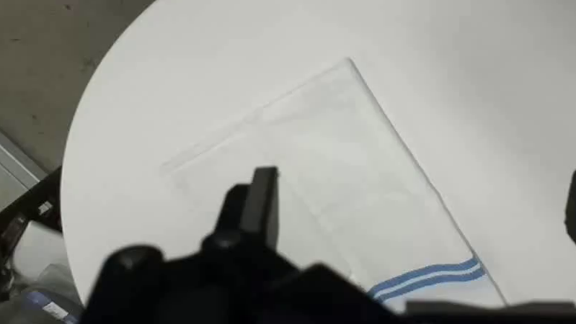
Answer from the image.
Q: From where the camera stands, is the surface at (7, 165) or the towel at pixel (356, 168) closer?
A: The towel at pixel (356, 168)
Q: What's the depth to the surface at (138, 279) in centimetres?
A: 10.3 cm
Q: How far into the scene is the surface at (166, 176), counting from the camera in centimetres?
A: 63.4 cm
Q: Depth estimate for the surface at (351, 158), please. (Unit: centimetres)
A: 54.5 cm
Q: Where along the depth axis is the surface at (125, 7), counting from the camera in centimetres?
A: 141.1 cm
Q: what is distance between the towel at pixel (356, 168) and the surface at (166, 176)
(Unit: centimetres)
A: 22.9 cm
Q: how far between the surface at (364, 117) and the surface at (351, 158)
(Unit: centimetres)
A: 4.9 cm
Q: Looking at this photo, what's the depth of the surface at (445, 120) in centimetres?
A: 49.5 cm
